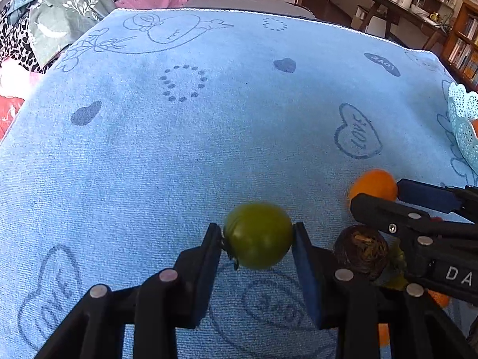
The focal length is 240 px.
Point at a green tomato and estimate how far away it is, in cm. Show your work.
Pixel: (257, 230)
Opposite edges: (224, 236), (293, 236)
Apparent span = 293 - 224 = 69 px
Physical span ≈ 3.4 cm
Depth = focal length * physical span / apparent span = 240 * 3.4 / 69 = 11.8 cm
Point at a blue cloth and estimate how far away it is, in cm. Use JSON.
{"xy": [170, 118], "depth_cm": 20.1}
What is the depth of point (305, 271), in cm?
9.2
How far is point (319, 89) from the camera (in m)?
0.27
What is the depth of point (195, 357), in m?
0.10
